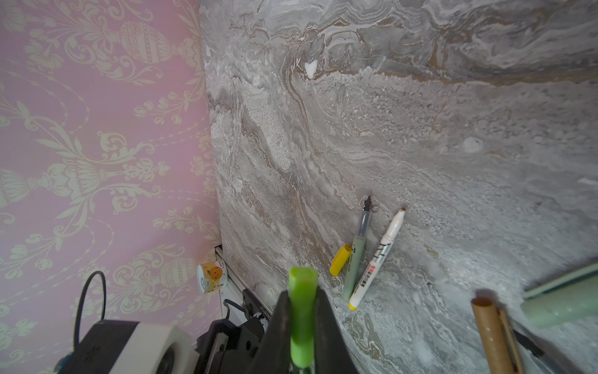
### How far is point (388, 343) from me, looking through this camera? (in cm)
Approximately 21.4 cm.

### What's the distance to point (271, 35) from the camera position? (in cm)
Approximately 29.4 cm.

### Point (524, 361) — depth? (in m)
Approximately 0.137 m.

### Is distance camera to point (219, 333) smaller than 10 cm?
No.

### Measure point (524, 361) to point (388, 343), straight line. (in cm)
Approximately 10.5 cm.

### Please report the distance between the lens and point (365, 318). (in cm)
Approximately 23.3 cm.

